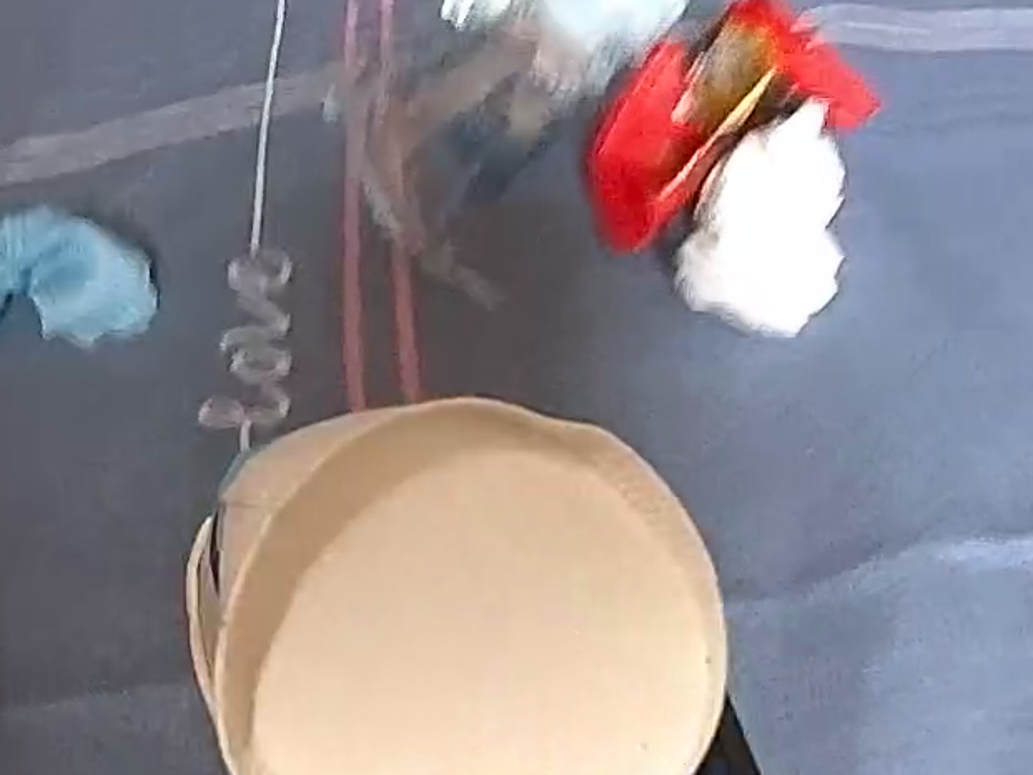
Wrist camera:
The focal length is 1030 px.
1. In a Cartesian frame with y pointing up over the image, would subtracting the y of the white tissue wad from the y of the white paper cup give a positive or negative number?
Negative
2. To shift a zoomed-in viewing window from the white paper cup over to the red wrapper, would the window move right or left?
Right
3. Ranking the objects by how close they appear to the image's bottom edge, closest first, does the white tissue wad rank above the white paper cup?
No
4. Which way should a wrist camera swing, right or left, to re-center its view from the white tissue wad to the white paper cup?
Left
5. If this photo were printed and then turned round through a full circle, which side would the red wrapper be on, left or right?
Right
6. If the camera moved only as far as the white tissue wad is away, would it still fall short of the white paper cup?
No
